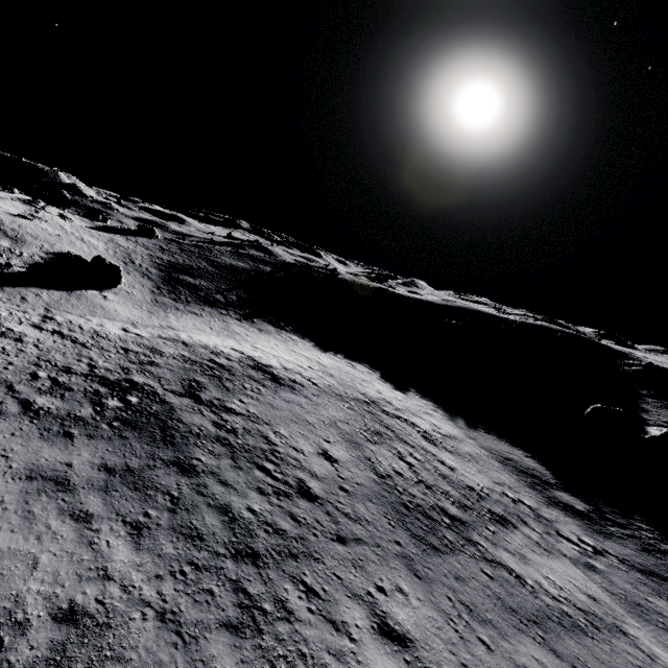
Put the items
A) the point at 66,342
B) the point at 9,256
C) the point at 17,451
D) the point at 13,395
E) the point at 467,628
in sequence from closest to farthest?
the point at 467,628 → the point at 17,451 → the point at 13,395 → the point at 66,342 → the point at 9,256

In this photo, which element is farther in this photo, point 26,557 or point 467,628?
point 467,628

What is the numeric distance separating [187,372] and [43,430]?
836 centimetres

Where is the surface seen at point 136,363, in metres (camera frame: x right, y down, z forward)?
(-12.12, 1.82, 20.47)

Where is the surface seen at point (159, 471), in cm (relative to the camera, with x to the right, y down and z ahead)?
(-684, 537, 1307)

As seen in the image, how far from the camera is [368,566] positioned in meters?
11.9

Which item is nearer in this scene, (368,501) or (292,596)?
(292,596)

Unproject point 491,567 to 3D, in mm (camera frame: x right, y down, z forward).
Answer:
(6445, 9571, 13703)

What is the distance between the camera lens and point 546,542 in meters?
16.6

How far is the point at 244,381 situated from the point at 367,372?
1461 cm

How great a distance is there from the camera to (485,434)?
26.8 m

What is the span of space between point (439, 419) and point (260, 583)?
20199mm

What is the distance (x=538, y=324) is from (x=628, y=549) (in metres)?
45.1

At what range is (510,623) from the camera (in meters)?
11.6

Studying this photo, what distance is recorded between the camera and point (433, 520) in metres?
15.2

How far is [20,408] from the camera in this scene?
1398 cm

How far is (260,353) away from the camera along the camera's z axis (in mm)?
28719

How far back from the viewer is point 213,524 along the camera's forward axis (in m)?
11.6

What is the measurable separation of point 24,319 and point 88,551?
19303mm

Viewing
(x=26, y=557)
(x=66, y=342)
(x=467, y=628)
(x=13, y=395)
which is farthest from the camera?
(x=66, y=342)

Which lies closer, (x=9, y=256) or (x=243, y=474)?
(x=243, y=474)

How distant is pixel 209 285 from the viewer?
44.7 m

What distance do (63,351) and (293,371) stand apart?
14667 mm
